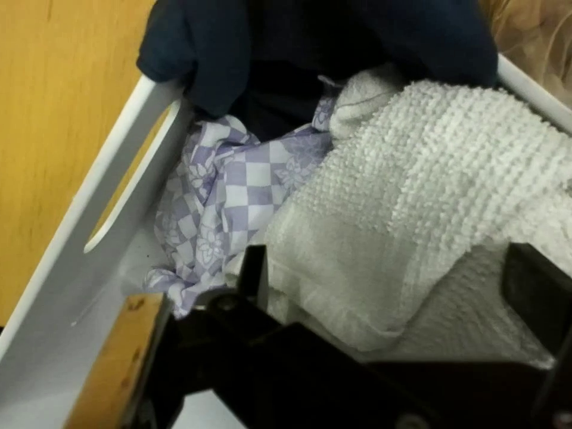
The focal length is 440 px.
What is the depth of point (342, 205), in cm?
19.4
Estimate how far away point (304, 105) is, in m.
0.271
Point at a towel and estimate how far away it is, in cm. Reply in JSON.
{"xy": [455, 177], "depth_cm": 16.3}
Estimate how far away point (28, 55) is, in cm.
31.4
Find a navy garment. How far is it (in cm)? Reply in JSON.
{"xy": [248, 49], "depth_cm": 19.5}
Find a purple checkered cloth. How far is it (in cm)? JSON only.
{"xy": [238, 174], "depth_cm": 25.8}
